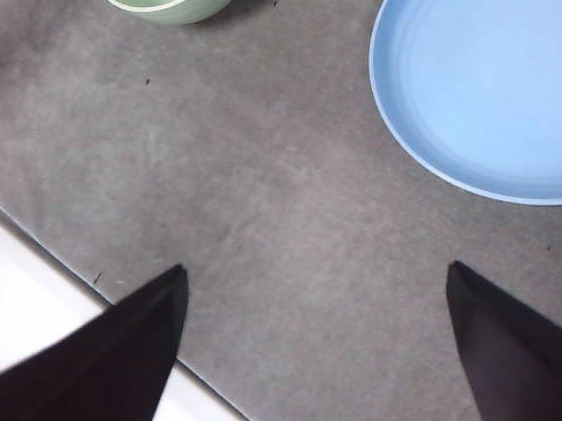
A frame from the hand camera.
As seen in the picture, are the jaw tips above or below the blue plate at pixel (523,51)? below
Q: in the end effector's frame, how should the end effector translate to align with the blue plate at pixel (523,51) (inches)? right 5.1 and up 0.6
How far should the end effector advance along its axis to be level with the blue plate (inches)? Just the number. 8.8
